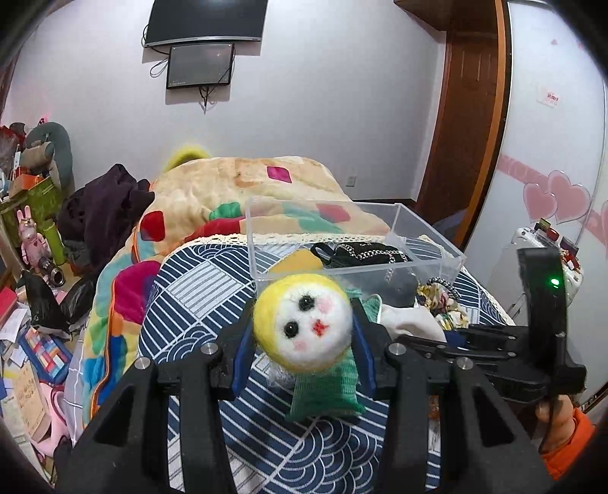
Between the point at [424, 293] and the point at [409, 325], the one closer to the camera is the point at [409, 325].
In this image, the depth of the point at [298, 392] is roughly 14.2 cm.
From where the picture was taken, the point at [368, 184] is about 201.5 cm away.
The range from the camera to the point at [463, 120] is 149.1 cm.
When the point at [359, 170] and the point at [148, 149] are compared by camera distance, the farther is the point at [359, 170].
